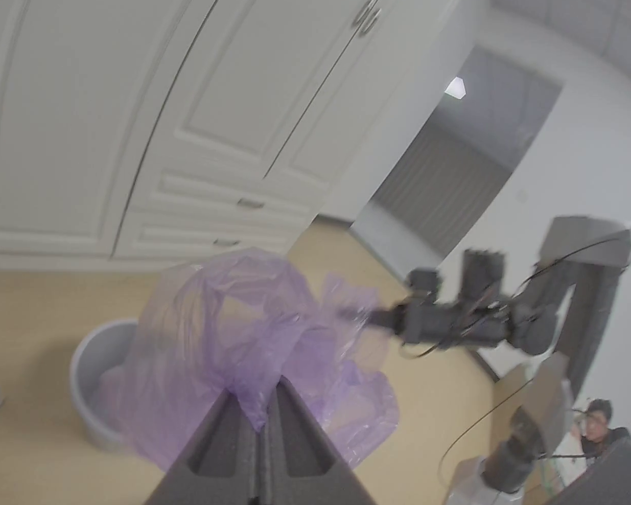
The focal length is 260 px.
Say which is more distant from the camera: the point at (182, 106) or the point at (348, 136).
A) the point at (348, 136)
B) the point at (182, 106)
A) the point at (348, 136)
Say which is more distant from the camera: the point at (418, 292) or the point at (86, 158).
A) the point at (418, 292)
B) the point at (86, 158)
B) the point at (86, 158)
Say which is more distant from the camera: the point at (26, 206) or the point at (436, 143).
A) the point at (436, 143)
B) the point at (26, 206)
A) the point at (436, 143)
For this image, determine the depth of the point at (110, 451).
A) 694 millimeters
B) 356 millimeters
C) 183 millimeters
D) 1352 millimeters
B) 356 millimeters
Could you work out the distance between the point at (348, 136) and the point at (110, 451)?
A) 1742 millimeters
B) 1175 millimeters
B) 1175 millimeters
